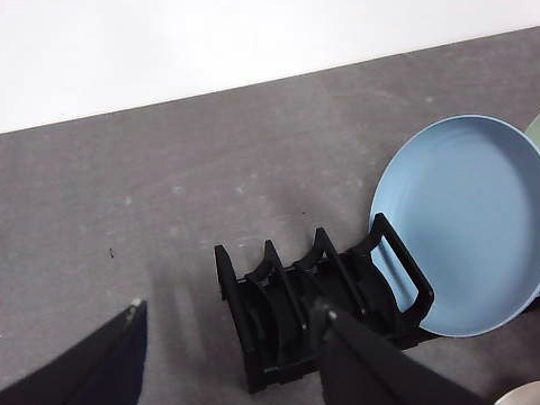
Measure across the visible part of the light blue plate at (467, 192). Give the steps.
Physical size ≈ 19.7 cm
Opposite edges: (430, 126), (517, 314)
Apparent size = √((517 − 430)² + (314 − 126)²) = 207 px
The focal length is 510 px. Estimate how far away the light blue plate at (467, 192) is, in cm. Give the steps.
Depth = focal length × physical size / apparent size = 510 × 19.7 / 207 = 48.5 cm
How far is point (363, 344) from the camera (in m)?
0.102
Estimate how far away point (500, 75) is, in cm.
80.3
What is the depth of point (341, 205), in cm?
64.3
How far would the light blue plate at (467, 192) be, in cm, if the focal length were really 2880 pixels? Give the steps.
Depth = focal length × physical size / apparent size = 2880 × 19.7 / 207 = 274.1 cm
